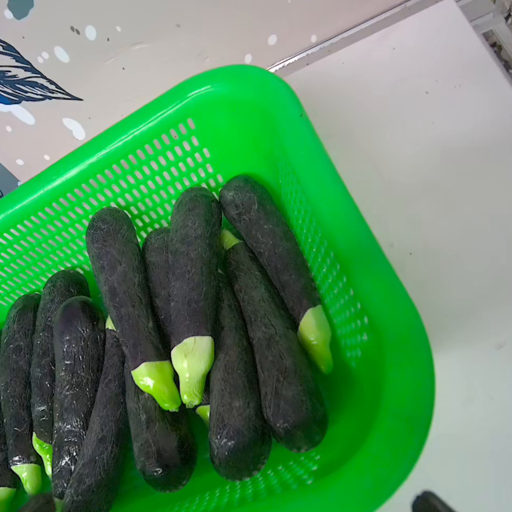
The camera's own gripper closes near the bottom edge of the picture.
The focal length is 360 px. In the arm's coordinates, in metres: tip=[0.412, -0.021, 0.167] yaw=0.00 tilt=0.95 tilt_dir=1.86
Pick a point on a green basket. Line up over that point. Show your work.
Green basket: at (231, 124)
Going straight down, the gripper lands at: (289, 501)
Gap right in the picture ~ -0.033 m
Gap up in the picture ~ 0.226 m
Picture right, in the arm's axes = (cos(yaw), sin(yaw)) = (cos(0.00), sin(0.00)) = (1.000, 0.000)
Picture up, in the arm's axes = (-sin(yaw), cos(yaw)) = (0.000, 1.000)
Move = gap right * picture right + gap up * picture up = -0.033 * (1.000, 0.000) + 0.226 * (0.000, 1.000) = (-0.033, 0.226) m
Target = tip + move = (0.412, -0.021) + (-0.033, 0.226) = (0.379, 0.205) m
Length of the move = sqrt((-0.033)**2 + 0.226**2) = 0.228 m
Lined up before the move (within 0.02 m)? 0.228 >= 0.02, so no
